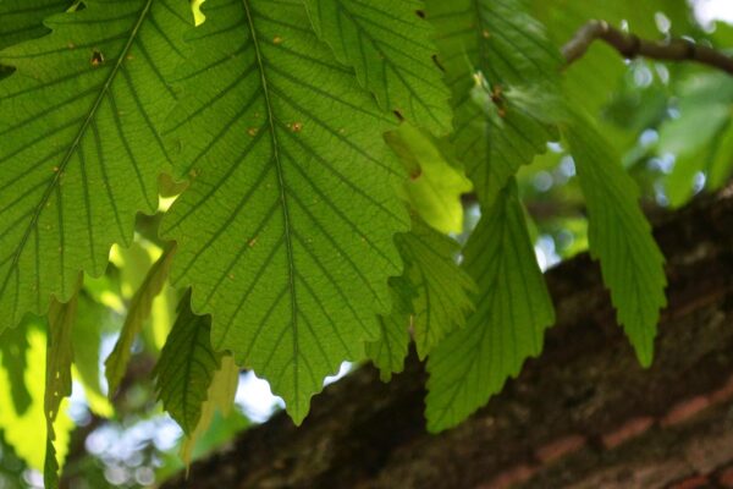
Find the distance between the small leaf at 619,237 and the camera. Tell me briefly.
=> It's roughly 749 millimetres from the lens.
